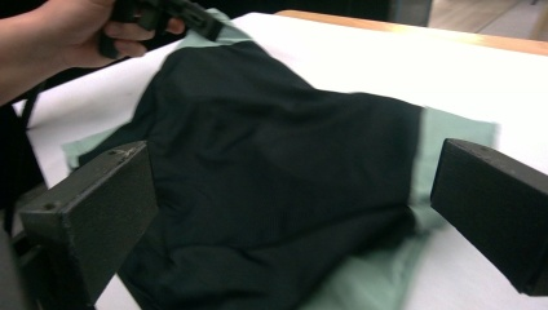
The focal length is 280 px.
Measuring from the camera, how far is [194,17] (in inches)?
11.85

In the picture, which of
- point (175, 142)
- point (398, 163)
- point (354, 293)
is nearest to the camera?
point (354, 293)

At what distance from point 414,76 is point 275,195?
247 mm

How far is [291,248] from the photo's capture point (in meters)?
0.177

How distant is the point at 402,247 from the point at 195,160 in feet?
0.570

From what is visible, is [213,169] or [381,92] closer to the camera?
[213,169]

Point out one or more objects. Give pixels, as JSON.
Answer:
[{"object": "garment", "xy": [272, 169]}]

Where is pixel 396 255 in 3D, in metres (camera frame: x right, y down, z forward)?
(0.075, 0.061, 0.170)

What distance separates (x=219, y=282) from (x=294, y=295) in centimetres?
4.7

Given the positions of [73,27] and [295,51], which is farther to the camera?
[295,51]

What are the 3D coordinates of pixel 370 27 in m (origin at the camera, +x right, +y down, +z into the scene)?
(0.183, -0.241, 0.530)

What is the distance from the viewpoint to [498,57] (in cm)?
34.7

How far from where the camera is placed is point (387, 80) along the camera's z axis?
34.1cm

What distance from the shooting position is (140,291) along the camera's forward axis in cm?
18.0

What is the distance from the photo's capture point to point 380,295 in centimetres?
15.9

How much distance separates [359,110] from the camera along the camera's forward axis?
9.67 inches

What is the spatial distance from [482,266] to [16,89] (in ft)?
1.480

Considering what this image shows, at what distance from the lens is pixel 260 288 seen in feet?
0.536
